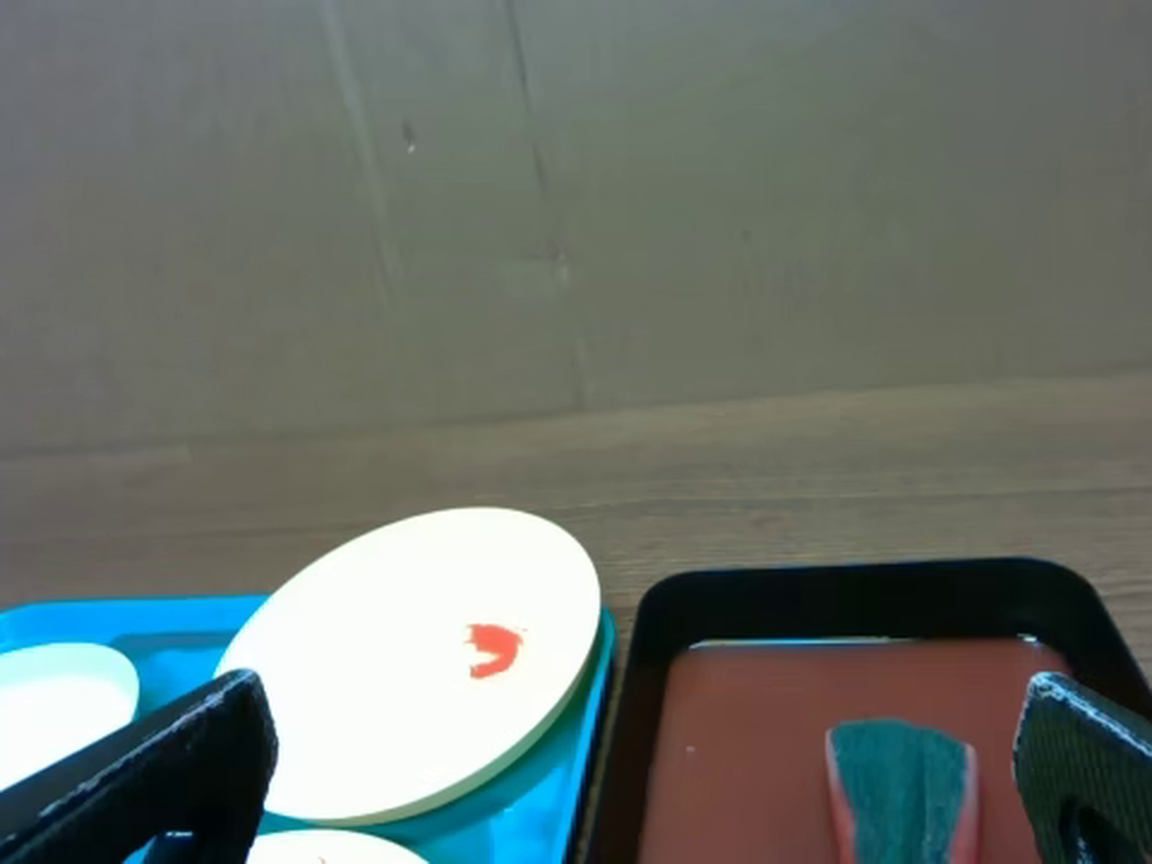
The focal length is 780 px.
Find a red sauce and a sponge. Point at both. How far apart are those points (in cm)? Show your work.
Red sauce: at (757, 697), depth ≈ 33.3 cm
Sponge: at (901, 766), depth ≈ 26.3 cm
Difference in the image plane ≈ 3.9 cm
Depth difference = 33.3 − 26.3 = 7.0 cm
Total distance = √(difference in the image plane² + depth difference²) = √(3.9² + 7.0²) = 8.0 cm
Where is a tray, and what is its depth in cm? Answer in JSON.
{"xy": [507, 826], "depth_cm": 29.7}
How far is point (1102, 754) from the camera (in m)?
0.077
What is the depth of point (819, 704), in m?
0.324
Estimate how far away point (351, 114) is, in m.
0.594
